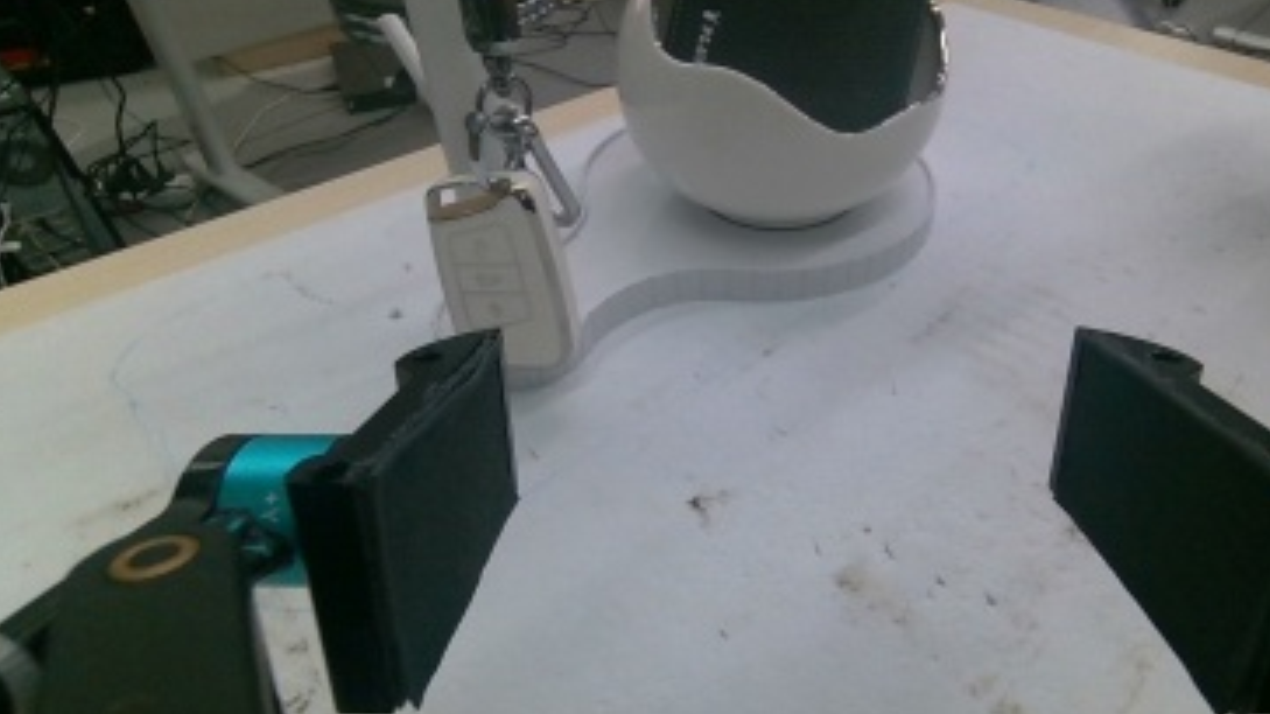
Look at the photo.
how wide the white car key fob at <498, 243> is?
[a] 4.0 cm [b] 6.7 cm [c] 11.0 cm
[a] 4.0 cm
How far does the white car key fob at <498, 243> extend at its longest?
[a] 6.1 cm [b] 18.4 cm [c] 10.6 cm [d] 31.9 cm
[a] 6.1 cm
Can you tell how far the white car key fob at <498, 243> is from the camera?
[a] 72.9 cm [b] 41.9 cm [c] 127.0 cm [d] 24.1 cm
[d] 24.1 cm
